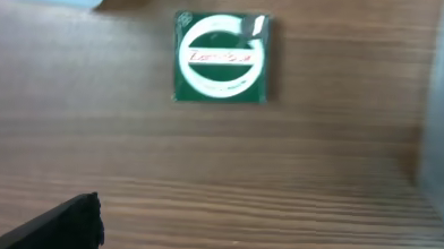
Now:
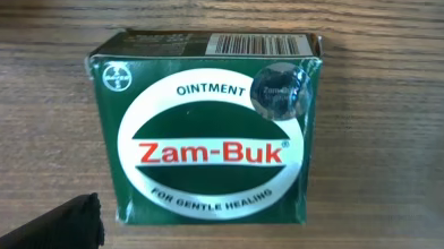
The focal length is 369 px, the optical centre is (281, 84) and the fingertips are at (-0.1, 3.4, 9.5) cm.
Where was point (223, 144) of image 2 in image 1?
[226, 52]
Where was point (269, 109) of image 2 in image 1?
[247, 34]
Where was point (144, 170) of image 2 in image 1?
[190, 64]
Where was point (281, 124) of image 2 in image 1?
[252, 42]
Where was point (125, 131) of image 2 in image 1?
[184, 43]
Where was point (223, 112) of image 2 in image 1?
[227, 36]
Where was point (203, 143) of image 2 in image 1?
[217, 51]
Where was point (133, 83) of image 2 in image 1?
[191, 20]
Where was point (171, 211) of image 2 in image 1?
[200, 91]
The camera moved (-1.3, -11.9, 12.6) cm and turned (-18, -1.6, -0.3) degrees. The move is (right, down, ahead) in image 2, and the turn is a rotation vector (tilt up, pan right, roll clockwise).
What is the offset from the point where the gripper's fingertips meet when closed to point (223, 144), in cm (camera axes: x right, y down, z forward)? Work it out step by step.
Same point in image 1: (226, 52)
Lens distortion: small
Corrected for the turn = (226, 52) rotated by (18, 1.6, 0.3) degrees = (233, -72)
Shift in y = -72 − 144 = -216 px
Pixels from centre = -72 − 84 = -156 px
Depth = (focal length × move down − pixels from centre × move ahead) / shift = (369 × (-11.9) − (-156) × 12.6) / (-216) = (-4391.1 − (-1965.6)) / (-216) = -2425.5 / (-216) = 11.2 cm
Right of the camera = (x − centre x) × depth / focal length = (223 − 281) × 11.2 / 369 = -1.8 cm
Down from the camera = (y − centre y) × depth / focal length = (144 − 84) × 11.2 / 369 = 1.8 cm
From the fingertips = (right, down, depth) − fingertips = (-1.8, 1.8, 11.2) − (-0.1, 3.4, 9.5) = (-1.7, -1.6, 1.7) cm
Would closing now pinch that exact spot? no
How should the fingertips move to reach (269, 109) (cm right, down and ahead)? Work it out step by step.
Same point in image 1: (247, 34)
Lens distortion: small
Corrected for the turn = (247, 34) rotated by (18, 1.6, 0.3) degrees = (255, -94)
Shift in y = -94 − 109 = -203 px
Pixels from centre = -94 − 84 = -178 px
Depth = (focal length × move down − pixels from centre × move ahead) / shift = (369 × (-11.9) − (-178) × 12.6) / (-203) = (-4391.1 − (-2242.8)) / (-203) = -2148.3 / (-203) = 10.6 cm
Right of the camera = (x − centre x) × depth / focal length = (269 − 281) × 10.6 / 369 = -0.3 cm
Down from the camera = (y − centre y) × depth / focal length = (109 − 84) × 10.6 / 369 = 0.7 cm
From the fingertips = (right, down, depth) − fingertips = (-0.3, 0.7, 10.6) − (-0.1, 3.4, 9.5) = (-0.2, -2.7, 1.1) cm
Would closing now pinch that exact spot? no
